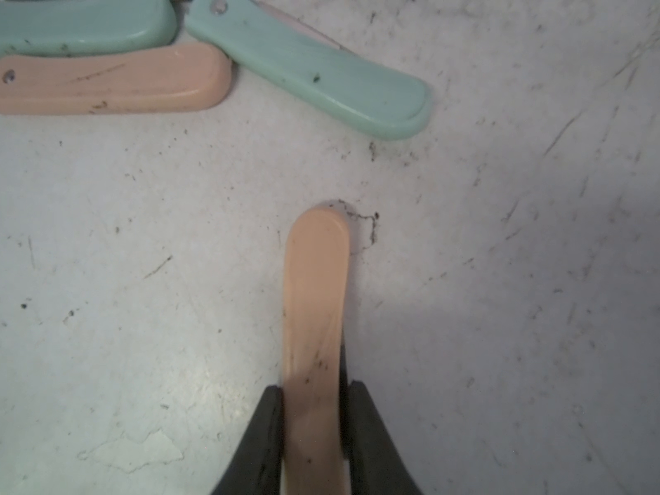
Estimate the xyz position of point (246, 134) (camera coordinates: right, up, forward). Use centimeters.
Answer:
(-3.3, 4.1, 10.6)

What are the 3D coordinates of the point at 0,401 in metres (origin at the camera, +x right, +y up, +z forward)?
(-0.128, -0.056, 0.100)

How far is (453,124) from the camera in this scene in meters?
0.105

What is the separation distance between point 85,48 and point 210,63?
0.189 ft

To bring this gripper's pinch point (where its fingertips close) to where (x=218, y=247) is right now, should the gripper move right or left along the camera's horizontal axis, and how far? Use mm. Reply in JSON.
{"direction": "left", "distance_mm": 37}

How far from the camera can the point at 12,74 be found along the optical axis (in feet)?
0.339

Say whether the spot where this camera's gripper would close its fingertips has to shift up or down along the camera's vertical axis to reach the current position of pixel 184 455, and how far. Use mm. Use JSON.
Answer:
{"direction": "down", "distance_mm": 21}

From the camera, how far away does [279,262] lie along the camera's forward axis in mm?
102

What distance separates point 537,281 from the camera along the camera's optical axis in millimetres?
101

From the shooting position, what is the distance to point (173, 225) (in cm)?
10.3

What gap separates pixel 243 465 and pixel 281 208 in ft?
0.237

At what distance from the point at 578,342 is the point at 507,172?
5.8cm

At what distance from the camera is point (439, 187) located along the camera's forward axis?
103mm

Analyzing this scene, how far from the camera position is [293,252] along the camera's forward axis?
0.093 meters

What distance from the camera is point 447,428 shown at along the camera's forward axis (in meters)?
0.098

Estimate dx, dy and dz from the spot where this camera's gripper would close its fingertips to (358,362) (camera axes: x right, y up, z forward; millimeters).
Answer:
(16, 12, 4)

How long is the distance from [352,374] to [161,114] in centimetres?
11.9

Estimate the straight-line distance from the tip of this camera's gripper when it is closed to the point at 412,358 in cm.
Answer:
3.7

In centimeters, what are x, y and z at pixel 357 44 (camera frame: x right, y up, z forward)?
(1.0, 7.3, 10.7)

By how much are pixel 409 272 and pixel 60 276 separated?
13.5cm

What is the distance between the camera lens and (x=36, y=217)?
0.105m

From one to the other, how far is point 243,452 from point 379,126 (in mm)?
98
